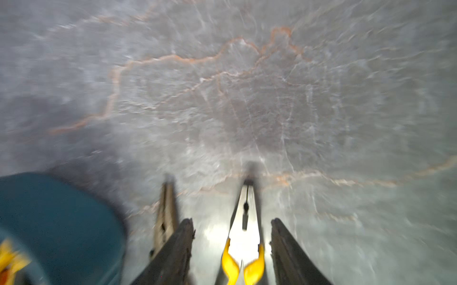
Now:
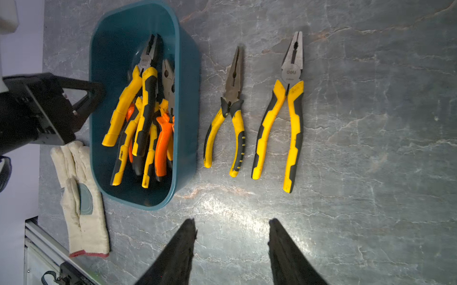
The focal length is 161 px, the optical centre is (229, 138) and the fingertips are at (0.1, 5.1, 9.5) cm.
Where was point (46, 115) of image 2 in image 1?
out of view
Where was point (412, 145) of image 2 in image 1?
out of view
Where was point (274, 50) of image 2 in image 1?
[218, 189]
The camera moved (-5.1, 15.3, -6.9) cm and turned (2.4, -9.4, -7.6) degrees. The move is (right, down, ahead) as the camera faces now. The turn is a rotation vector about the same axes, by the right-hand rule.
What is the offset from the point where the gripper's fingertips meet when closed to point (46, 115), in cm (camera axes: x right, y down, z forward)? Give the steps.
Match in image 1: out of view, so can't triangulate
Depth ≈ 15.6 cm
Right of the camera ≈ -17.9 cm
Down from the camera ≈ -2.1 cm
Offset = (right, down, depth) - fingertips = (-17.9, -2.1, 15.6) - (0.1, 5.1, 9.5) = (-18.0, -7.2, 6.1) cm
Between the fingers? no
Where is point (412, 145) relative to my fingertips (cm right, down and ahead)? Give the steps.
Match in image 1: out of view, so can't triangulate
Depth ≈ 16.1 cm
Right of the camera ≈ 18.5 cm
Down from the camera ≈ 0.7 cm
Offset = (right, down, depth) - fingertips = (18.5, 0.7, 16.1) - (0.1, 5.1, 9.5) = (18.4, -4.4, 6.6) cm
Between the fingers? no
